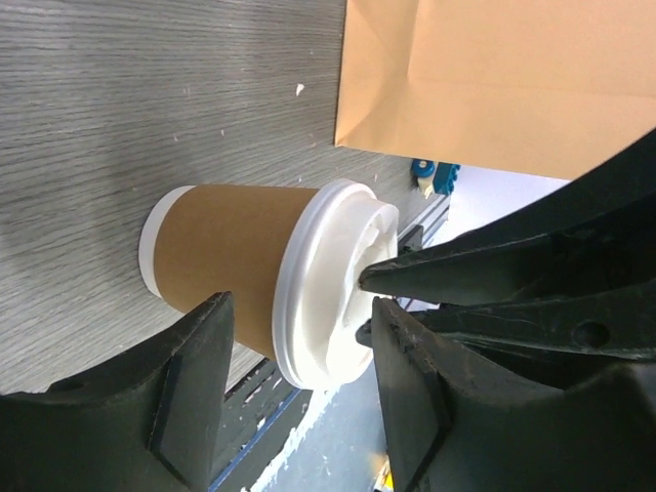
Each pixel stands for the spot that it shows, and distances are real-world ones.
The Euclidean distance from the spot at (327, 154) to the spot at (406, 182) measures 24 centimetres.
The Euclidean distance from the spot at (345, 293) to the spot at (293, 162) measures 17 centimetres.
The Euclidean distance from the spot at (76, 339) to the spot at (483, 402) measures 18 centimetres.
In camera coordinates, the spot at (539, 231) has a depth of 16 centimetres.
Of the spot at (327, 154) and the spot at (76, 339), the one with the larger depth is the spot at (327, 154).
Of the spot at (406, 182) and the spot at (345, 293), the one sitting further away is the spot at (406, 182).
